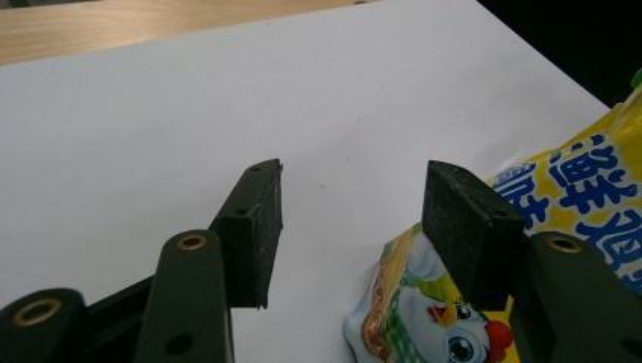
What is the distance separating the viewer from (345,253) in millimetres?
233

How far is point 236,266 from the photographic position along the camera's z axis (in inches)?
3.06

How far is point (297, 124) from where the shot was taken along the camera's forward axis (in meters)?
0.285

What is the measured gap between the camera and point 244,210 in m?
0.079

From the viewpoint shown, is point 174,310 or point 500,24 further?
point 500,24

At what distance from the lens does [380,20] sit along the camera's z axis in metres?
0.429

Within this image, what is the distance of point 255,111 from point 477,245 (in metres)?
0.234

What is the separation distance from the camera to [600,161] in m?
0.116

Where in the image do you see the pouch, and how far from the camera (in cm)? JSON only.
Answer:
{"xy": [576, 197], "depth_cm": 11.9}

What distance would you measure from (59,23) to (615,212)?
1.310 ft

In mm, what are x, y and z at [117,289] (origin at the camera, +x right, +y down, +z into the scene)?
(-110, 59, 177)

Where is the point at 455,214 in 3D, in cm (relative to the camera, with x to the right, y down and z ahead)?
(3.6, 0.9, 8.7)

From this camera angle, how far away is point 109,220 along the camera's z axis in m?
0.195

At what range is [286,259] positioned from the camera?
0.217 m

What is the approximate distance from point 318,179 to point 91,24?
25.1 centimetres

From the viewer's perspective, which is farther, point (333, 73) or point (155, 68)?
point (333, 73)

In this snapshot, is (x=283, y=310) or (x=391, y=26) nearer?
(x=283, y=310)

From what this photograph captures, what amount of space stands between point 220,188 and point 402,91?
230 mm
